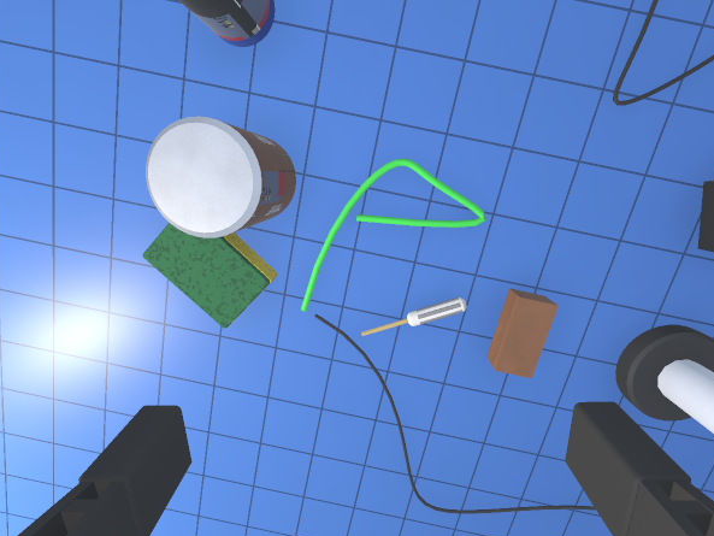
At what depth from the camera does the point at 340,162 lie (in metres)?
0.330

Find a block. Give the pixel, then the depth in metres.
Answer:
(521, 333), 0.329 metres

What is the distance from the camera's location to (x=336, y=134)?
325mm

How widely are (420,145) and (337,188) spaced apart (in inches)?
3.19

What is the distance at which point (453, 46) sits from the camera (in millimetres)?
304

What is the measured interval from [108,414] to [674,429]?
587 mm

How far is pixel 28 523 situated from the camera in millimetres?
448

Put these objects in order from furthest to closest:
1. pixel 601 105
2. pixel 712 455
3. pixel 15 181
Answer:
pixel 712 455 > pixel 15 181 > pixel 601 105

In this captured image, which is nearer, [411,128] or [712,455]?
[411,128]

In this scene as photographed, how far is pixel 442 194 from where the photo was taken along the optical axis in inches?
13.05

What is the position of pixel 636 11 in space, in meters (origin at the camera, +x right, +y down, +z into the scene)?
(0.216, -0.199, 0.291)

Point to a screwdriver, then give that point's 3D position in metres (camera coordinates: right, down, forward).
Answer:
(426, 314), at (0.064, 0.043, 0.343)

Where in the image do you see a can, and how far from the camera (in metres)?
(217, 177), 0.230 metres

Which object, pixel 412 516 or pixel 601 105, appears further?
pixel 412 516

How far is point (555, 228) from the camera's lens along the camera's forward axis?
13.11 inches

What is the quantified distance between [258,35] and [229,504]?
0.476 metres

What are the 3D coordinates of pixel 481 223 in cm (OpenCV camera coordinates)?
(11.1, -4.0, 33.6)

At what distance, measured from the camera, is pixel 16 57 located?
0.324 meters

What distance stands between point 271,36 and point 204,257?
0.192 m

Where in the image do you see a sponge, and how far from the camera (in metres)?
[211, 271], 0.325 metres

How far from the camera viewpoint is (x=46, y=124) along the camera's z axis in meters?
0.336
